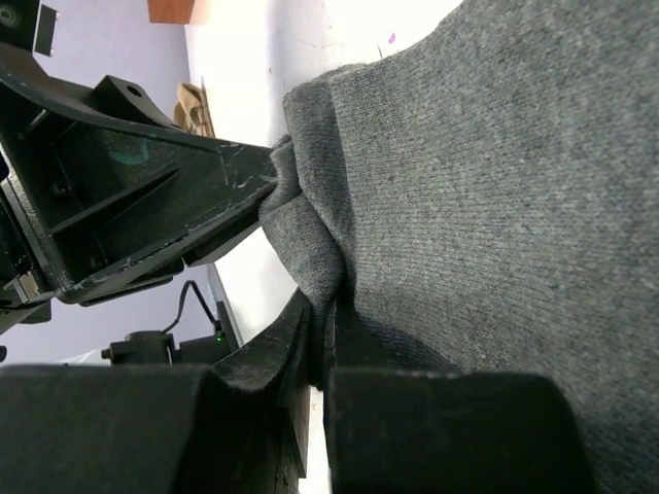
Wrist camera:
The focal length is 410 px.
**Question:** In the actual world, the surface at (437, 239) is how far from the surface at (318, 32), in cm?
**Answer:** Approx. 9.7 cm.

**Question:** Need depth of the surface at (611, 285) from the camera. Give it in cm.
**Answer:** Approx. 5.4 cm.

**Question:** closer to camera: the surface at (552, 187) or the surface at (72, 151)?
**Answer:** The surface at (552, 187).

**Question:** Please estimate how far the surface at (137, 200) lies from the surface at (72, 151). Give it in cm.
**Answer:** Approx. 3.2 cm.

